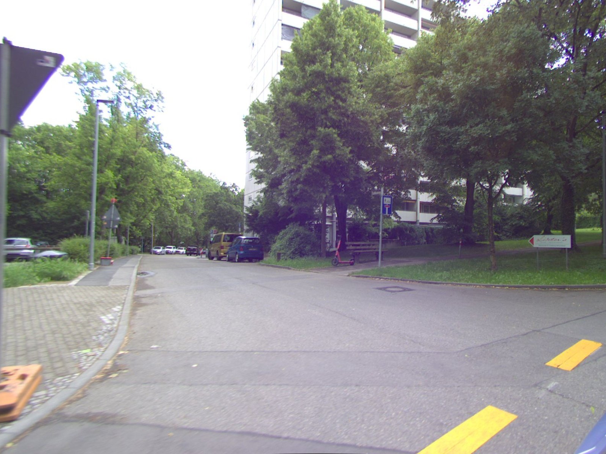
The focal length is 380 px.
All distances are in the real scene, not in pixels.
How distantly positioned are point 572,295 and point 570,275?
232cm

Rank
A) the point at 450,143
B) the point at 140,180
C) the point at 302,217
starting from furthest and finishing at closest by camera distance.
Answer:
the point at 140,180 → the point at 302,217 → the point at 450,143

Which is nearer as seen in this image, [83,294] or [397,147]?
[83,294]

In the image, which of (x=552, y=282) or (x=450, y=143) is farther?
(x=450, y=143)

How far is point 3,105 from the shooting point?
3270 mm

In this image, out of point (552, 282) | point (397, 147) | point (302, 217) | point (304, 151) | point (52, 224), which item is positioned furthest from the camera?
point (52, 224)

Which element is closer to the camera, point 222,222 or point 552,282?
point 552,282

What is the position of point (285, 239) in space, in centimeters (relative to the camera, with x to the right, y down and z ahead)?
(-96, 69, 2166)

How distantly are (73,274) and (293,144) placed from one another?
994cm

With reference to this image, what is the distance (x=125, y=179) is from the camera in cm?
3269

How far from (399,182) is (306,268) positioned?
13.6 meters

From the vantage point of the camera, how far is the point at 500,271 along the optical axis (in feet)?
39.1

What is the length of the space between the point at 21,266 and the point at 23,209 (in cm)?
5345

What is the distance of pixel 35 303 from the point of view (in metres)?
7.49

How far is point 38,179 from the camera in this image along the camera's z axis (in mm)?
56205

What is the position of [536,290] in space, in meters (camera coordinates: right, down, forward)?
(5.68, 1.49, 8.92)

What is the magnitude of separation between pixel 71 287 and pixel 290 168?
33.0 ft

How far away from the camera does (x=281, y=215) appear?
29.1 m

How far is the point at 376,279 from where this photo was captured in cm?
1139

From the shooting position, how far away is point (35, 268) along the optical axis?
1080 cm

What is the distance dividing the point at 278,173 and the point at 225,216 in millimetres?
49558

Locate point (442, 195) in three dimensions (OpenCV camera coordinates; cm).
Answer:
(936, -202, 2468)

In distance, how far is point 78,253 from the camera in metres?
14.3
